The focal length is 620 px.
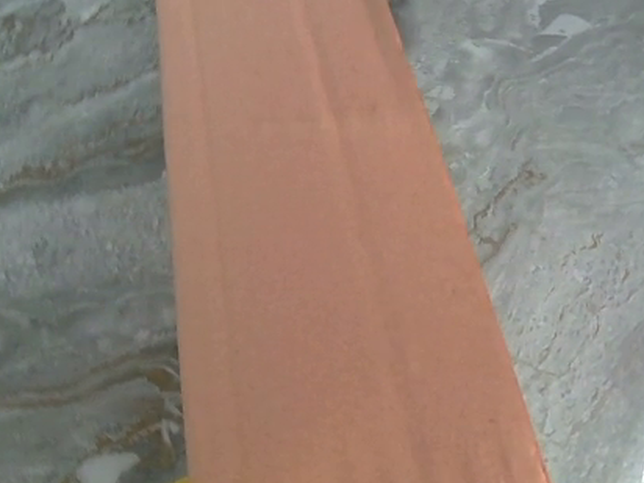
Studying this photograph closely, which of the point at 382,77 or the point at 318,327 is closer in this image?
the point at 318,327

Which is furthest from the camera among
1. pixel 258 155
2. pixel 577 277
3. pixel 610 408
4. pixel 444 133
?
pixel 444 133

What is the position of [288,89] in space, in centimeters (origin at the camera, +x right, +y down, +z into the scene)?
(-0.5, -2.3, 9.8)

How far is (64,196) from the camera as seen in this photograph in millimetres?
297

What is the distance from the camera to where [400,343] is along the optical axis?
0.074 m

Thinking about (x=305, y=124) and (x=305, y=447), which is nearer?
(x=305, y=447)

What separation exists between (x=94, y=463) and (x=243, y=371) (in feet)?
0.596

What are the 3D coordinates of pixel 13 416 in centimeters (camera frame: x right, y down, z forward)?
(-11.7, 6.7, 23.5)

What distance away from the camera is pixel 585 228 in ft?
0.971

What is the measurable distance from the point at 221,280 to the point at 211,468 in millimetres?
24

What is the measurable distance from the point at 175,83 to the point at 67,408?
17.9cm

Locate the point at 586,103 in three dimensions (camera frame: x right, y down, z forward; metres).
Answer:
(0.152, -0.079, 0.349)

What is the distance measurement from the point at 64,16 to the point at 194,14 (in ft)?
1.005

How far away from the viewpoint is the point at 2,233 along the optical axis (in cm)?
28.4

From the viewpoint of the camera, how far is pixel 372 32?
0.347 feet

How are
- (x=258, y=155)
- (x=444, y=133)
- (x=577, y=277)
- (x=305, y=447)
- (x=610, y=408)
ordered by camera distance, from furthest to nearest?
(x=444, y=133) → (x=577, y=277) → (x=610, y=408) → (x=258, y=155) → (x=305, y=447)

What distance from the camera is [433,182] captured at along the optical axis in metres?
0.087

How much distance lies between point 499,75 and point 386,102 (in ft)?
0.947

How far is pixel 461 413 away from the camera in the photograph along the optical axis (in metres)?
0.068

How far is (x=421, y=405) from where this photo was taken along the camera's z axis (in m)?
0.069

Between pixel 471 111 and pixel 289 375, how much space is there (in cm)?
29.5

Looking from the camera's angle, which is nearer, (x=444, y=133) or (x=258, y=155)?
(x=258, y=155)

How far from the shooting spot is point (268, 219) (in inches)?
3.35
